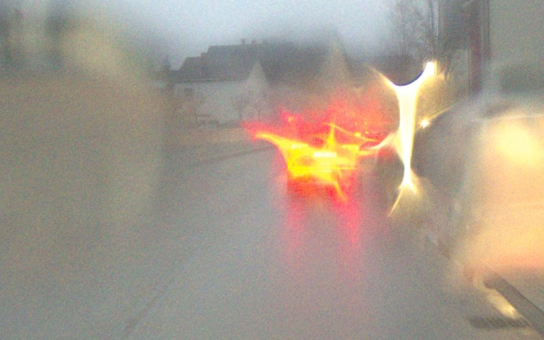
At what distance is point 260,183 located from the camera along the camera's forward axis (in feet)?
74.3

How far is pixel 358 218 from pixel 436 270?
11.9m

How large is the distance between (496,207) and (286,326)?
5954 millimetres

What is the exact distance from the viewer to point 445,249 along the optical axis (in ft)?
42.5

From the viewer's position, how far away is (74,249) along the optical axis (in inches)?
461

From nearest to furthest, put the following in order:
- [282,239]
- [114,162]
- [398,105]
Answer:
[282,239]
[114,162]
[398,105]

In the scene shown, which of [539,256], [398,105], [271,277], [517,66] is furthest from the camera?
[398,105]

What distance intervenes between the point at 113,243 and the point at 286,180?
10541 mm

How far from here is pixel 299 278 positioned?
1016 centimetres

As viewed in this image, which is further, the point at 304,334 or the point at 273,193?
the point at 273,193

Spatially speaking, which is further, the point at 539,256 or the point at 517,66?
the point at 517,66

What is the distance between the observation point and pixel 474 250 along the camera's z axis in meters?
12.8

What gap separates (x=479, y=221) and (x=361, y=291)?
13.2 feet

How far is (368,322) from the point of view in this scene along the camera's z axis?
26.0ft

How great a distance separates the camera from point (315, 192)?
891 inches

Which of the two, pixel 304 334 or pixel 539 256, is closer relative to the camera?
pixel 304 334

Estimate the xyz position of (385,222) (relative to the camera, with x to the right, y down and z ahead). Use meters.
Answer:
(1.91, 0.83, 16.74)

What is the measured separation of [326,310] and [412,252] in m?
4.41

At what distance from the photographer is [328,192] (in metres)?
22.6

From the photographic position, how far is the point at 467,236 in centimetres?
1374

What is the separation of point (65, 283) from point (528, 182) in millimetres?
6399

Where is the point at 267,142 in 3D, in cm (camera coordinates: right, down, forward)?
(-9, -59, 2260)

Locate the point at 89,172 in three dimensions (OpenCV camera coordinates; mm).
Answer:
(-4290, 44, 23510)
